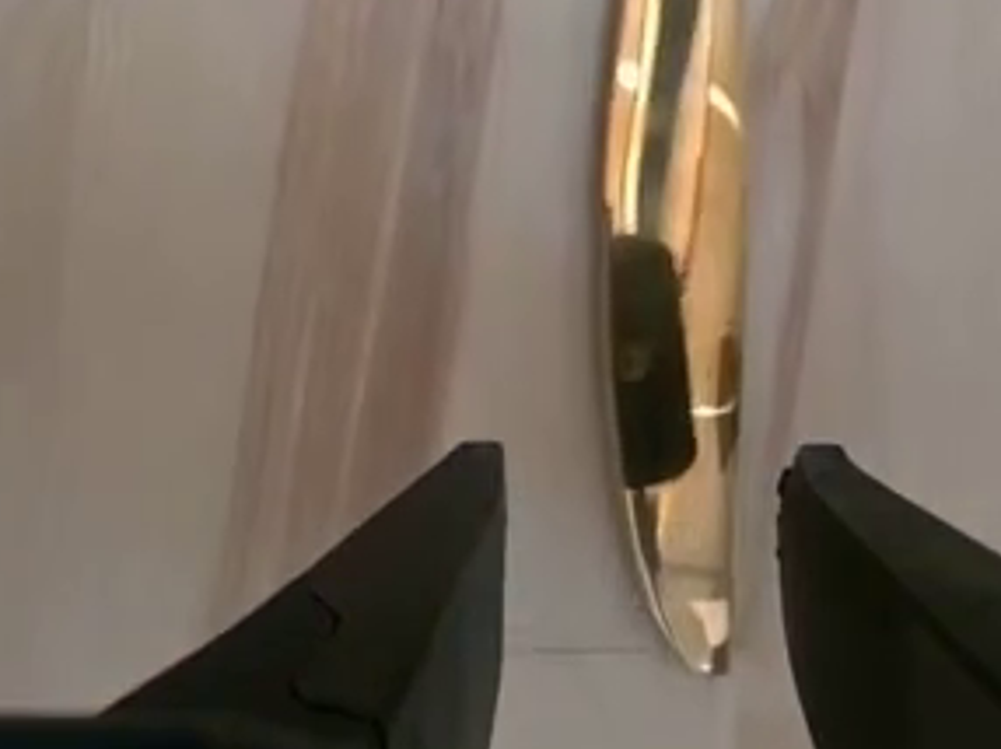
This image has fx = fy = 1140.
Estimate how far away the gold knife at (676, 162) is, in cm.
15.5
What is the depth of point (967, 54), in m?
0.154
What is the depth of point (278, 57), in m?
0.131
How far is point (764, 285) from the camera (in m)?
0.150
